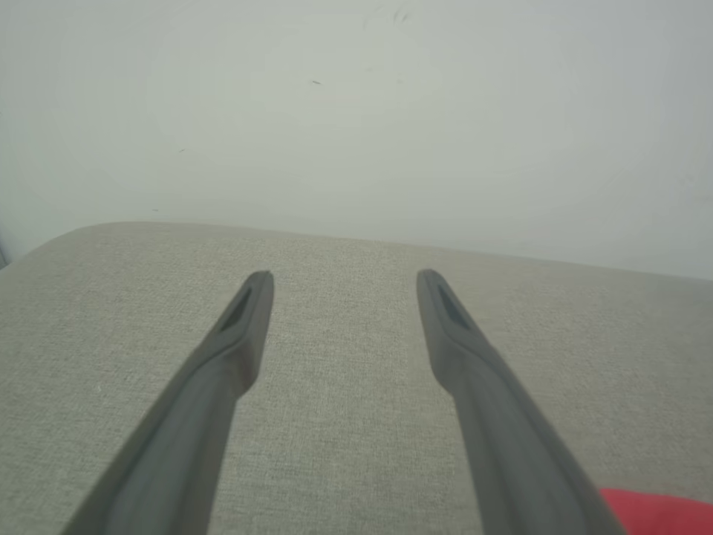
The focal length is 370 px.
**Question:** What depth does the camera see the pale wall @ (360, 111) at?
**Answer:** 21 inches

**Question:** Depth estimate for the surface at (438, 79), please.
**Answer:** 20 inches

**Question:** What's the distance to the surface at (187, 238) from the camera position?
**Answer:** 17 inches

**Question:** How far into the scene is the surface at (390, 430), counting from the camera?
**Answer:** 9 inches

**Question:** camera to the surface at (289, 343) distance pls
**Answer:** 11 inches

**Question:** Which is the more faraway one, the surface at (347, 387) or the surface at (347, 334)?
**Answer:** The surface at (347, 334)

